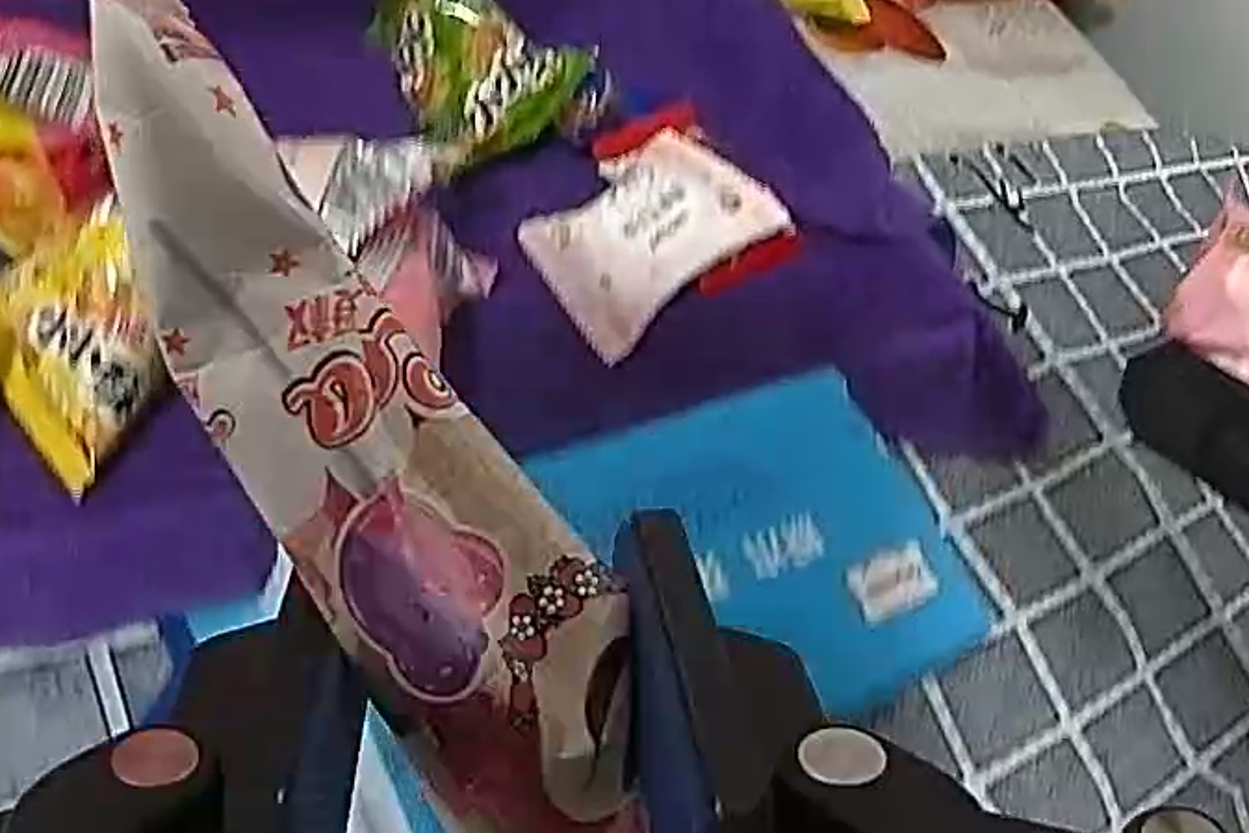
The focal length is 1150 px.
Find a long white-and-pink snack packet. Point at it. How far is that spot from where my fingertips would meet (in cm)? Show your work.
Where the fingertips would meet: pixel (487, 550), depth ~ 13.1 cm
Long white-and-pink snack packet: pixel (485, 626), depth ~ 10.0 cm
Ahead = object depth - fingertip depth = 10.0 - 13.1 = -3.1 cm
Right of the fingertips ~ 0.0 cm
Down from the fingertips ~ -0.1 cm
Straight-line distance = sqrt(ahead**2 + right**2 + down**2) = sqrt((-3.1)**2 + 0.0**2 + (-0.1)**2) = 3.1 cm
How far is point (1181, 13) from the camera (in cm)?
63.4
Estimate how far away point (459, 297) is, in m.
0.33
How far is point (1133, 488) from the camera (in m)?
0.36
